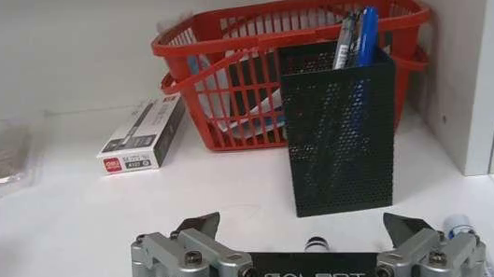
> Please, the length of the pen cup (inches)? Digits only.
5.0
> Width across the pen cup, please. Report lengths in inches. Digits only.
2.8
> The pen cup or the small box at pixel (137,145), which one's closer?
pen cup
